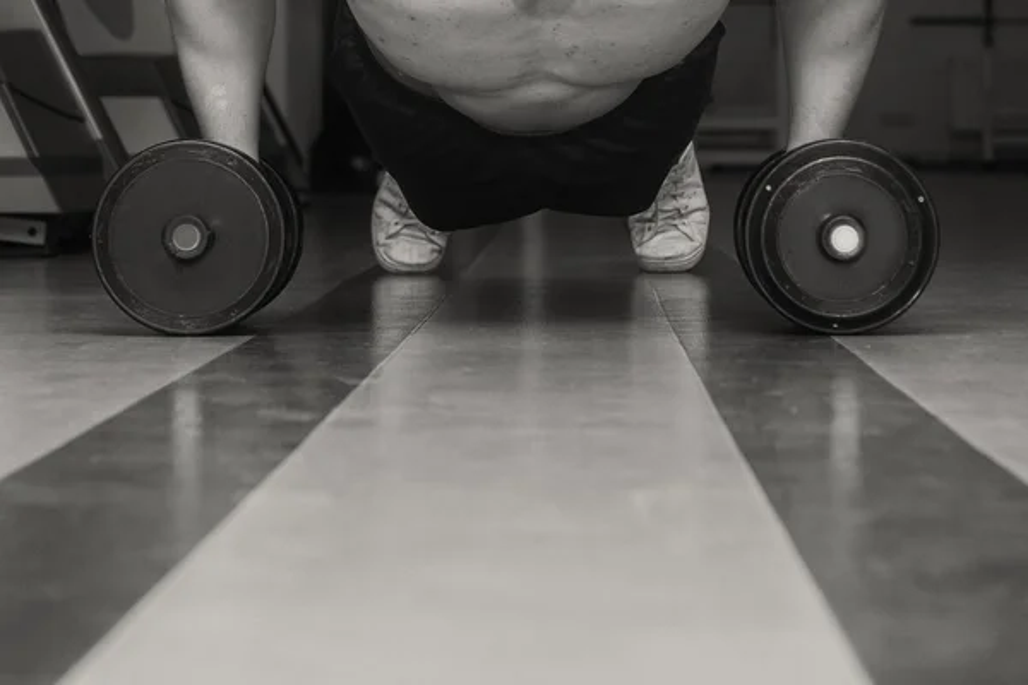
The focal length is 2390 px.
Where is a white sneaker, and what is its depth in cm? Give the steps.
Pixel: (674, 221)
Edge pixels: (657, 271), (694, 149)
Size in the image = sqrt((694 - 657)^2 + (271 - 149)^2) = 127 px
Physical size ≈ 19.4 cm
Depth = focal length * physical size / size in the image = 2390 * 19.4 / 127 = 365.1 cm
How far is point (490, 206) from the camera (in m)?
3.26
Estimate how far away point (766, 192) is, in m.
2.80
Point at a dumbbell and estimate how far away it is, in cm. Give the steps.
Pixel: (196, 237)
Edge pixels: (93, 249), (302, 225)
Size in the image = sqrt((302 - 93)^2 + (249 - 225)^2) = 210 px
Physical size ≈ 24.7 cm
Depth = focal length * physical size / size in the image = 2390 * 24.7 / 210 = 281.1 cm
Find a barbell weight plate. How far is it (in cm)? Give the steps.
Pixel: (818, 209)
Edge pixels: (763, 180), (920, 295)
Size in the image = sqrt((920 - 763)^2 + (295 - 180)^2) = 195 px
Physical size ≈ 22.7 cm
Depth = focal length * physical size / size in the image = 2390 * 22.7 / 195 = 278.2 cm
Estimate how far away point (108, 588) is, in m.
2.00
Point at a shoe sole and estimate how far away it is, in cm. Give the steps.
Pixel: (672, 262)
Edge pixels: (639, 268), (701, 259)
Size in the image = sqrt((701 - 639)^2 + (268 - 259)^2) = 63 px
Physical size ≈ 9.5 cm
Depth = focal length * physical size / size in the image = 2390 * 9.5 / 63 = 360.4 cm
